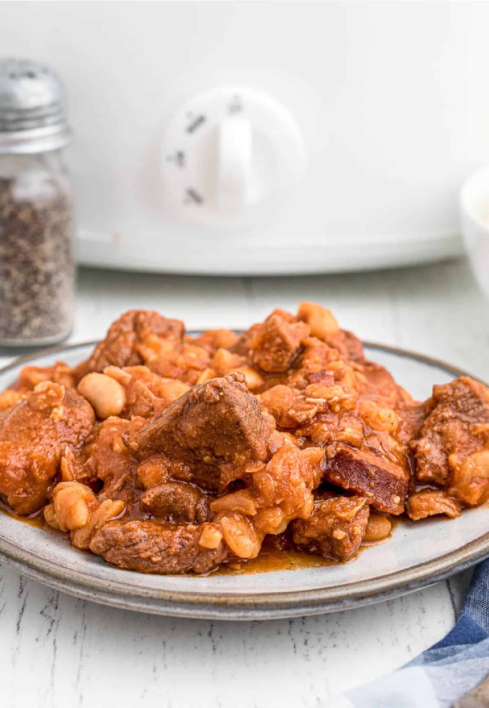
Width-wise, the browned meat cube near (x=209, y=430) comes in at forty-three millimetres.
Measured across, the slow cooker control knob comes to fifty-seven millimetres.
